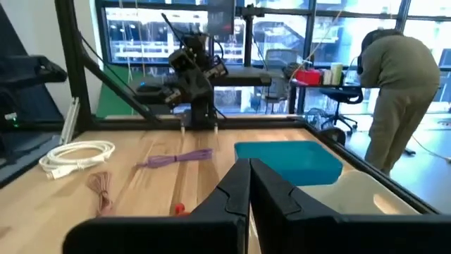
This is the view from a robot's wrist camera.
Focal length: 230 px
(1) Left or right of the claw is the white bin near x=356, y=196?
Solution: right
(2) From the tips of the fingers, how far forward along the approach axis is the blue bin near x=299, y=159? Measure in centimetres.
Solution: 36.0
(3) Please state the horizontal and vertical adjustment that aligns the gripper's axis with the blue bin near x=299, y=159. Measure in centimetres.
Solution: right by 14.6 and down by 19.3
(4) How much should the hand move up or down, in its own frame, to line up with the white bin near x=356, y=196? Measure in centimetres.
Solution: down by 16.5
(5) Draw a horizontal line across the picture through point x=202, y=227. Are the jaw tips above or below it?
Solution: Above
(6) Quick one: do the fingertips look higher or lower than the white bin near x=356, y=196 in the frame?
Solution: Higher
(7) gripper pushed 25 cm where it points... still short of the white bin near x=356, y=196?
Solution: No
